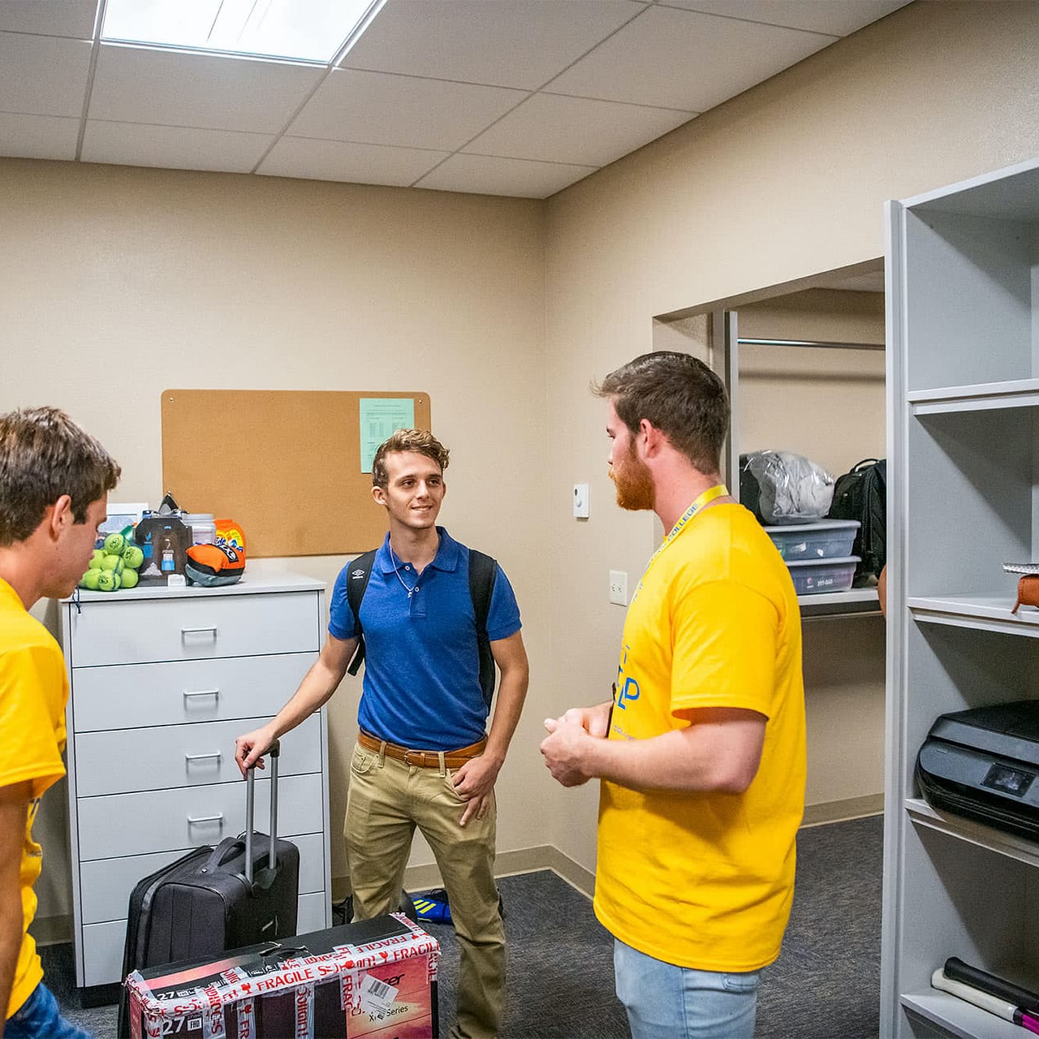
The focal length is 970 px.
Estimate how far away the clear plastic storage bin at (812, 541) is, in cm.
337.1
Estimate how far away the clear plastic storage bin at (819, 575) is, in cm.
339.3
